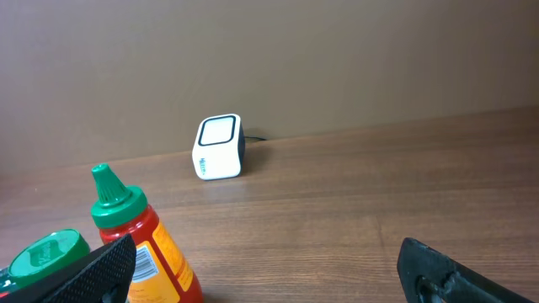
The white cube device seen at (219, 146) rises eighty-four millimetres from the work surface.
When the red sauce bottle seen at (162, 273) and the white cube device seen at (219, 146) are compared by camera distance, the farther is the white cube device.
